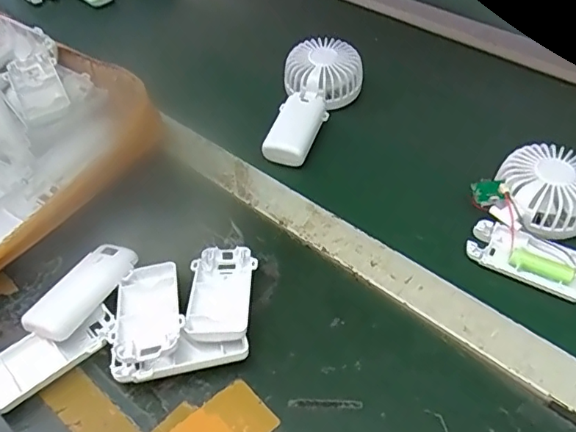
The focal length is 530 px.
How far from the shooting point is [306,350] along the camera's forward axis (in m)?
0.40

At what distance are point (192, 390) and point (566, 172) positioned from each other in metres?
0.36

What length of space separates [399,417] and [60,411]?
232mm

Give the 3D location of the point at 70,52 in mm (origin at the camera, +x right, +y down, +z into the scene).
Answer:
(-238, -179, 581)

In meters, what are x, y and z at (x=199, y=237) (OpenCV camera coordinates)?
(-0.075, 0.018, 0.454)

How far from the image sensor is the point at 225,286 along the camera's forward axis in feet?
1.42

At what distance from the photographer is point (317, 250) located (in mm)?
461

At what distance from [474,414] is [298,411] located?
12.1 centimetres

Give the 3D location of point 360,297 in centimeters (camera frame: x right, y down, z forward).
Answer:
(5.8, 6.6, 42.9)

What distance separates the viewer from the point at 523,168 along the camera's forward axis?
465mm

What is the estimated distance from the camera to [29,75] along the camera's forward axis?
1.822ft

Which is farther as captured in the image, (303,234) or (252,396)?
(303,234)

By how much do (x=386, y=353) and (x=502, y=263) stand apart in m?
0.13

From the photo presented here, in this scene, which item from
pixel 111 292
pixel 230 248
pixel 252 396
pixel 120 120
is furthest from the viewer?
pixel 120 120

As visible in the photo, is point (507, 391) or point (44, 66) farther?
point (44, 66)

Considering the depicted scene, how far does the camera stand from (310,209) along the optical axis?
486mm

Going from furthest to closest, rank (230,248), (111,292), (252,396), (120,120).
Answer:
(120,120) > (230,248) > (111,292) > (252,396)

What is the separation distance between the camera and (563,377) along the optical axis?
37.5cm

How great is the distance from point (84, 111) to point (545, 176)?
17.28 inches

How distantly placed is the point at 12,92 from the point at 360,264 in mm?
393

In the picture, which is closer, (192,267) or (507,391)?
(507,391)

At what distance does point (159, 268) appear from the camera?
0.43 m

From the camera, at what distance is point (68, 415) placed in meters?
0.36
